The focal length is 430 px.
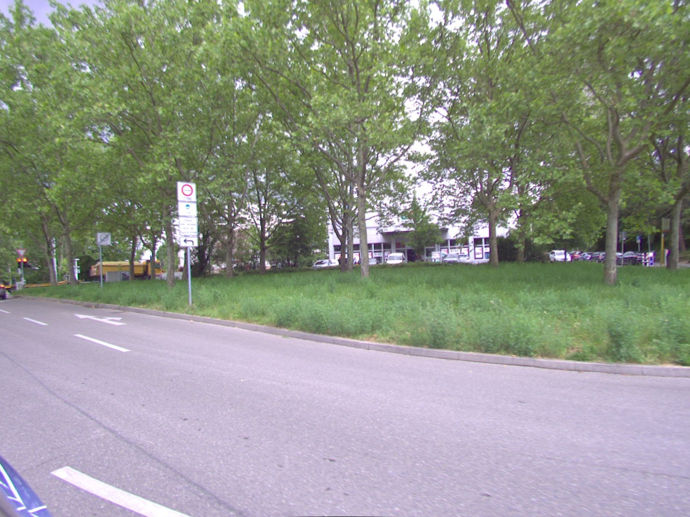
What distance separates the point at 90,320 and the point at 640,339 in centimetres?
1336

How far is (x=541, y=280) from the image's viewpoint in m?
15.5

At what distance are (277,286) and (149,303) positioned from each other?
4.54 metres

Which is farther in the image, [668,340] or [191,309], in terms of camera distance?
[191,309]

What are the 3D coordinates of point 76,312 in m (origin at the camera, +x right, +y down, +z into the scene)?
(-9.87, 1.92, 15.81)

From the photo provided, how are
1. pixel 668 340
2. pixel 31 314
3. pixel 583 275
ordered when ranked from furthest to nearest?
1. pixel 583 275
2. pixel 31 314
3. pixel 668 340

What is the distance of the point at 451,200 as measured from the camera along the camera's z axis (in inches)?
1391

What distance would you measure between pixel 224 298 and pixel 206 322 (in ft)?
5.17

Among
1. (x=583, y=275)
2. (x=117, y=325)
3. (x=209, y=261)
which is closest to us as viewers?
(x=117, y=325)

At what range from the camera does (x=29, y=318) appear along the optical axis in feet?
45.2

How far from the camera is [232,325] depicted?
33.7 ft

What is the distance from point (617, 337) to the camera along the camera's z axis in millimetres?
5919

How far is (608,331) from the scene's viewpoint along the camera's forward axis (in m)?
6.53

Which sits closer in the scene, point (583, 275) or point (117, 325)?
point (117, 325)

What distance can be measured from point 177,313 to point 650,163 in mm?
24274

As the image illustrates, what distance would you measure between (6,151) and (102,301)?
12363mm

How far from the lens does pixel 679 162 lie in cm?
2122

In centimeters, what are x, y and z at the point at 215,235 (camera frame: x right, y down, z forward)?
(-850, -151, 2826)

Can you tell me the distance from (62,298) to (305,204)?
28.0 m

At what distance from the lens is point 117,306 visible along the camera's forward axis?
15963 millimetres

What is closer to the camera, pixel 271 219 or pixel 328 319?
pixel 328 319

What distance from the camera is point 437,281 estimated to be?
14.9 meters

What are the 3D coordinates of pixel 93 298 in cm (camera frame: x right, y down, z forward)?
(-1083, 167, 1850)
